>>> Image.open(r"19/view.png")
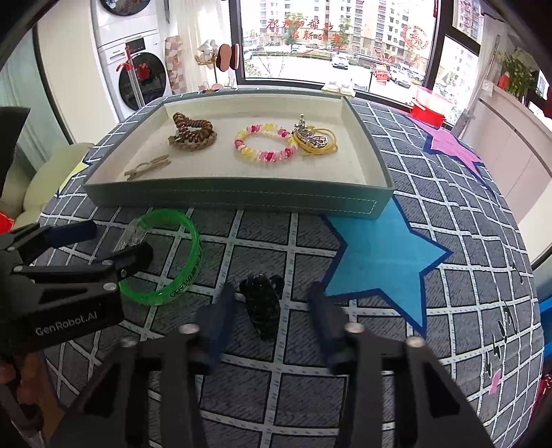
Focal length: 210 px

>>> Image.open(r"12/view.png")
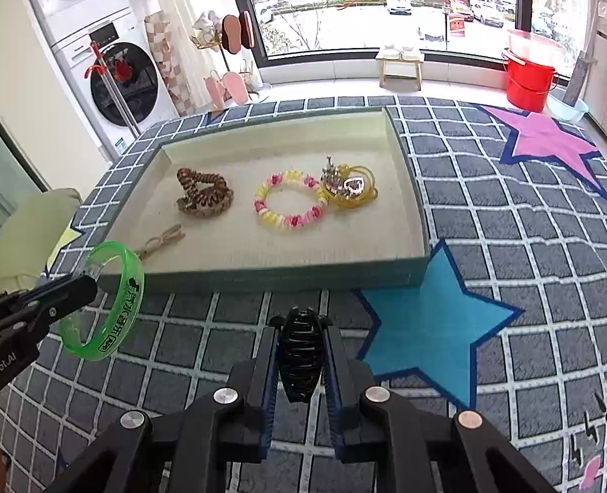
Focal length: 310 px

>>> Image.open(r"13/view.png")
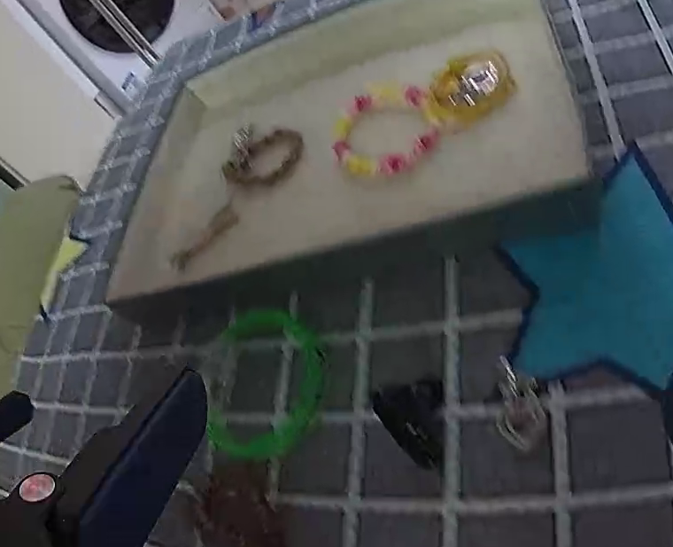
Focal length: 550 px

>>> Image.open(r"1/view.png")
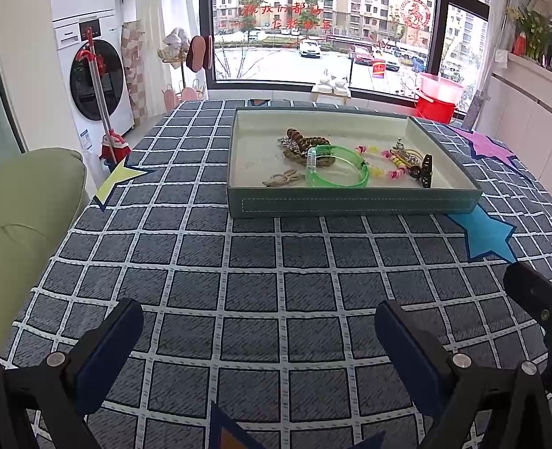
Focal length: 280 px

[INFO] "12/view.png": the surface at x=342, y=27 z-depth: 157.1 cm
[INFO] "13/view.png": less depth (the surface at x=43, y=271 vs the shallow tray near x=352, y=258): the shallow tray near x=352, y=258
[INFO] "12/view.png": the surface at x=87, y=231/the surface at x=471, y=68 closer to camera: the surface at x=87, y=231
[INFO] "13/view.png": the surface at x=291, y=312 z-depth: 28.1 cm
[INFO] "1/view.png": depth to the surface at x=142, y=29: 130.3 cm
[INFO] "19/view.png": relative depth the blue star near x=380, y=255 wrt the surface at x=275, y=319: 3.3 cm
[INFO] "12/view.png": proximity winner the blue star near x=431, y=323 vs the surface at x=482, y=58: the blue star near x=431, y=323
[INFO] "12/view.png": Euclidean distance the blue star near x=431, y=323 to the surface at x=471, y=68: 196.8 cm
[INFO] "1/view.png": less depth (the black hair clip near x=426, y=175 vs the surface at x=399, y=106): the black hair clip near x=426, y=175
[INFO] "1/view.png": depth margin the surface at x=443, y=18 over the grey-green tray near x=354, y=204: 109.1 cm
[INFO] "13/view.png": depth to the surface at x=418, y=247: 23.6 cm
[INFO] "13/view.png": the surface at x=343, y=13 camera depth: 35.7 cm
